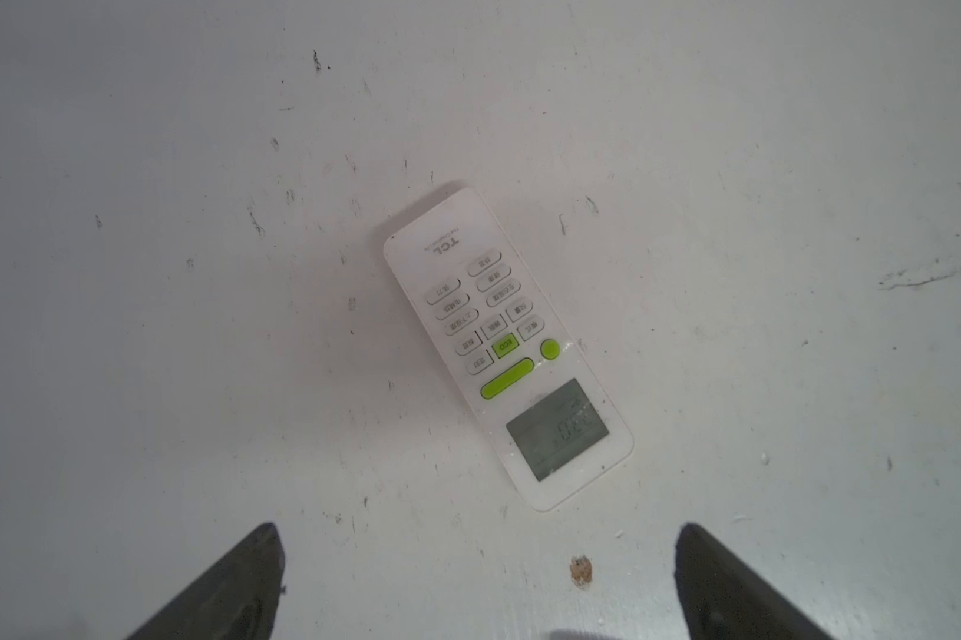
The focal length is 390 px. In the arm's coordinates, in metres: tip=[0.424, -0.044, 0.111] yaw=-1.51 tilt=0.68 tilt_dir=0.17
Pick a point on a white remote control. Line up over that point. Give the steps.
White remote control: at (553, 425)
Going straight down, the gripper lands at: (481, 477)
Gap right in the picture ≈ 0.033 m
Gap up in the picture ≈ 0.023 m
Picture right, in the arm's axes = (cos(yaw), sin(yaw)) = (cos(-1.51), sin(-1.51)) = (0.061, -0.998)
Picture up, in the arm's axes = (-sin(yaw), cos(yaw)) = (0.998, 0.061)
Move = gap right × picture right + gap up × picture up = 0.033 × (0.061, -0.998) + 0.023 × (0.998, 0.061) = (0.025, -0.032) m
Goal = tip + move = (0.424, -0.044) + (0.025, -0.032) = (0.449, -0.076) m
Distance to move = √(0.025² + (-0.032)²) = 0.041 m
Lined up before the move (within 0.02 m)? 0.041 ≥ 0.02, so no
